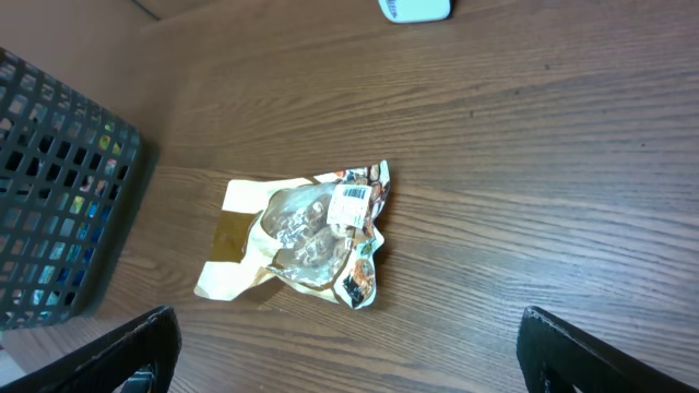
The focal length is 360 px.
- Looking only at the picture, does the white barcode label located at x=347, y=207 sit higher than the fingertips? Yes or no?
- Yes
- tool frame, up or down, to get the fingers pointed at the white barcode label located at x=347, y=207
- Down
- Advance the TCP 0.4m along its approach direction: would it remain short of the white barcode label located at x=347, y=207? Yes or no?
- No
